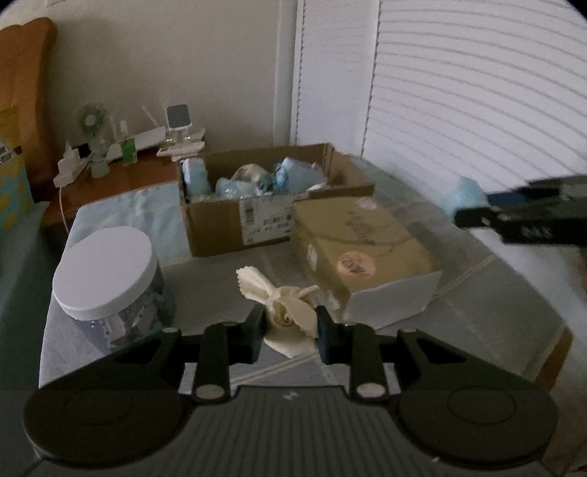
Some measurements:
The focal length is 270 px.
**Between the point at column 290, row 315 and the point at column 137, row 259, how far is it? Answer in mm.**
That's roughly 132 millimetres.

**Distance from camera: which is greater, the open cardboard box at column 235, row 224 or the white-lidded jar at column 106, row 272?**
The farther one is the open cardboard box.

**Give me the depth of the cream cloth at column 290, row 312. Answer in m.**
It's 0.126 metres away.

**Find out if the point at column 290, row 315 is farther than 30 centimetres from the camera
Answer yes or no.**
no

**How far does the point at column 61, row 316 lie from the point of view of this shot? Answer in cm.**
20.8 centimetres.

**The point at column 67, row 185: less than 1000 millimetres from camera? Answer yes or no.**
yes

